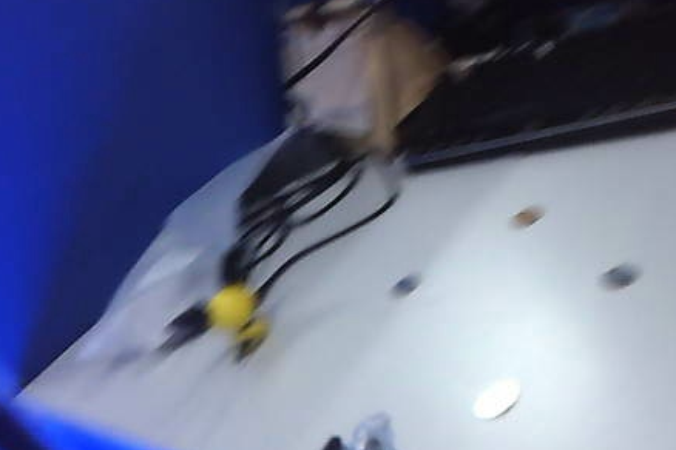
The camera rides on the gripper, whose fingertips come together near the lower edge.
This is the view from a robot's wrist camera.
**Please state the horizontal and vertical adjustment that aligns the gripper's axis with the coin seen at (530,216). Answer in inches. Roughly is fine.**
To center the coin seen at (530,216) on the tool axis, the gripper moves 3 in right and 8 in down.

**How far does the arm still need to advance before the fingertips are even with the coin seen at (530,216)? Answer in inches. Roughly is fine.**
For the fingertips to be even with the coin seen at (530,216), the arm must advance 14 in.

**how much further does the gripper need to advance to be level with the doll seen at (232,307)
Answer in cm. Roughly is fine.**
Counting only the direction the gripper points, the doll seen at (232,307) is ahead of the jaw tips by 30 cm.

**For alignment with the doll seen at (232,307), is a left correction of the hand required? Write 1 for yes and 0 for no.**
1

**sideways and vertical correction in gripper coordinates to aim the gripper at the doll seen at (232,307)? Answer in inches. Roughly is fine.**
In the end effector's frame, pointing the fingers straight at the doll seen at (232,307) calls for a shift of 5 in left and 10 in down.

